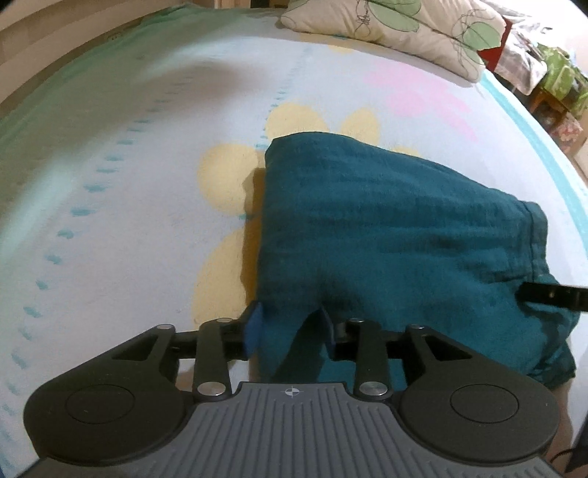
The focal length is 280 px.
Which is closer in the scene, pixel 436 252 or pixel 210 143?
pixel 436 252

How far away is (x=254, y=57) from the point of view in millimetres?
398

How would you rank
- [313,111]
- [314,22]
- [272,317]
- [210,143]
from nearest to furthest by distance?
1. [272,317]
2. [210,143]
3. [313,111]
4. [314,22]

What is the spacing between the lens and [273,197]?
17.7cm

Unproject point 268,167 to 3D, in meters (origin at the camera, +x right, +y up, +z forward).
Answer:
(-0.016, 0.063, 0.197)

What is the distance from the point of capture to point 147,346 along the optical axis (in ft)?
0.274

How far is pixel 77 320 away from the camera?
0.145 metres

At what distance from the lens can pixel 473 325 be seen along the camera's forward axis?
6.14 inches

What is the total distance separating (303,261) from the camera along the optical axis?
15.4cm

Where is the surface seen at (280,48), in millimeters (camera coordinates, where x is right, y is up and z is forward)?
(-19, 407, 438)

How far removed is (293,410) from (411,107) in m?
0.430

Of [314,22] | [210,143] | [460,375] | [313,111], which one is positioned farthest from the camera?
[314,22]

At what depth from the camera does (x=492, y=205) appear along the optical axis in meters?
0.188

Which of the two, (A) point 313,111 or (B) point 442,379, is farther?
(A) point 313,111

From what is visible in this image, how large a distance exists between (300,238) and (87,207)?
191 millimetres

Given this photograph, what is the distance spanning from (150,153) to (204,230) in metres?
0.120

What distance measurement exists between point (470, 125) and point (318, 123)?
11.58 inches

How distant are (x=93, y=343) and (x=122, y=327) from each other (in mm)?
25

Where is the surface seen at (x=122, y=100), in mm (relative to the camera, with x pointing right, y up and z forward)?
(-237, 218, 295)

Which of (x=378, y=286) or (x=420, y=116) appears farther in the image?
(x=420, y=116)

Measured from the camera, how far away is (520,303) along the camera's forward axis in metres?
0.167

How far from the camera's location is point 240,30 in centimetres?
51.7

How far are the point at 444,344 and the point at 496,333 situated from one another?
128 millimetres
